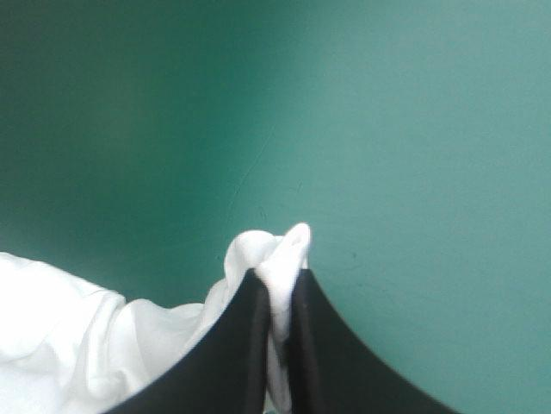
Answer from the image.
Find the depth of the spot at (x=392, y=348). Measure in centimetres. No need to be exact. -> About 29cm
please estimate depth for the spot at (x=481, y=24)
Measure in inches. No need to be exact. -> About 14in
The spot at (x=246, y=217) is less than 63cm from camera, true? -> Yes
